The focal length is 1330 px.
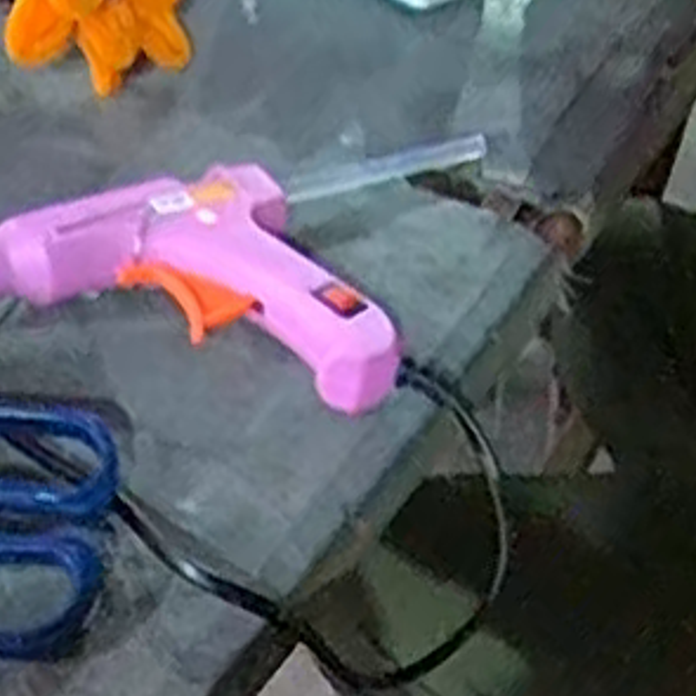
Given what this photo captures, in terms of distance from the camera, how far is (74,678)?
0.318 metres

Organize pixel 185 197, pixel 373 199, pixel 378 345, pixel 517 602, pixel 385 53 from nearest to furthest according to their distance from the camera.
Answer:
pixel 378 345, pixel 185 197, pixel 373 199, pixel 385 53, pixel 517 602

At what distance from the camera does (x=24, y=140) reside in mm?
484

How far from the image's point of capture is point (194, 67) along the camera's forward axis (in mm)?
514

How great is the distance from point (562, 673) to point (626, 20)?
0.347 m

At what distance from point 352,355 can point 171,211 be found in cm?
8.0

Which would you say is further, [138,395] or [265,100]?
[265,100]

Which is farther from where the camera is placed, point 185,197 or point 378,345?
point 185,197

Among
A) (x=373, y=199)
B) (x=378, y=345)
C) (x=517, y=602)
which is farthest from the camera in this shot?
(x=517, y=602)

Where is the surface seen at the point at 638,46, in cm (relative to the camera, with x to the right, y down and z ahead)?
(11.5, -12.0, 53.3)

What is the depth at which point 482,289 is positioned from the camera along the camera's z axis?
1.406 ft

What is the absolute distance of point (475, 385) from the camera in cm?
42.1

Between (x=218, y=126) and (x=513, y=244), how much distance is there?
4.95 inches

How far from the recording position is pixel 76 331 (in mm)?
409

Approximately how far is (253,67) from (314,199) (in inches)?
2.89

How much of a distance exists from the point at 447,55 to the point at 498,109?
0.145 ft

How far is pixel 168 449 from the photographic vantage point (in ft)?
1.239

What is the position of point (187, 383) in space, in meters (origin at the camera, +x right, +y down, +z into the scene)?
(-0.048, 0.011, 0.397)

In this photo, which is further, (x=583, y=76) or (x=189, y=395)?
(x=583, y=76)

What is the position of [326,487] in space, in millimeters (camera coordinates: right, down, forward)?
(-6, 39, 369)

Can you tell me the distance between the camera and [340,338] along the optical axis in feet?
1.257

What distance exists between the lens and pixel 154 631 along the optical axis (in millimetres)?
329

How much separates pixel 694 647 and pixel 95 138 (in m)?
0.398
